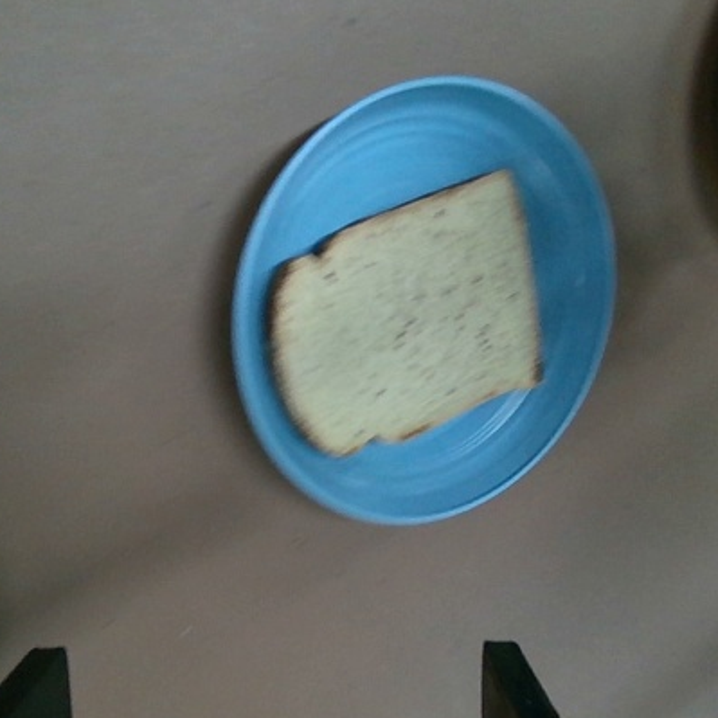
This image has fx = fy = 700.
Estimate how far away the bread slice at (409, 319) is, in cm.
33.0
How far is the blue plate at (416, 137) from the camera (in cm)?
30.2
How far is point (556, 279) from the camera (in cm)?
35.3
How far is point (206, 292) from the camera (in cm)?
28.8
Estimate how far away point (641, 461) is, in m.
0.436
